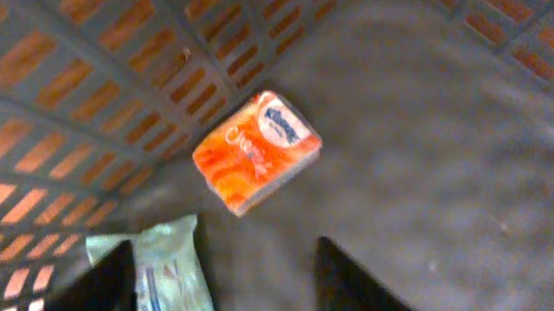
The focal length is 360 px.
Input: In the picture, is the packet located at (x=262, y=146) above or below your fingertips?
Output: above
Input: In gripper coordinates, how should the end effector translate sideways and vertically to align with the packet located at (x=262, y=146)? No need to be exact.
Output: right: 2 cm, down: 4 cm
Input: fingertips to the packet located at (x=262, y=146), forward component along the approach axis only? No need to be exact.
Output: approx. 13 cm
